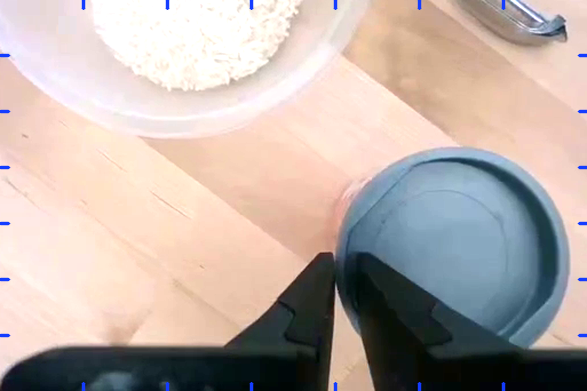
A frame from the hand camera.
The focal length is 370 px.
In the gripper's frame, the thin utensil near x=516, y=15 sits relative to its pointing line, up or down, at 0.079 m up.
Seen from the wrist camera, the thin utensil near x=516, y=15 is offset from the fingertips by 0.088 m to the right.
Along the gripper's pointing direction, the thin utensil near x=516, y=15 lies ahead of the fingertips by 0.105 m.
